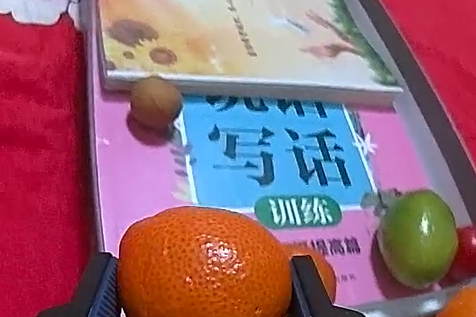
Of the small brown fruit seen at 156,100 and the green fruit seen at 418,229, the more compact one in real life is the small brown fruit.
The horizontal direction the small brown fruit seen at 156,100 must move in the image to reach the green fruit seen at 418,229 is right.
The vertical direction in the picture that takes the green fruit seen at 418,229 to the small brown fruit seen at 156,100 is up.
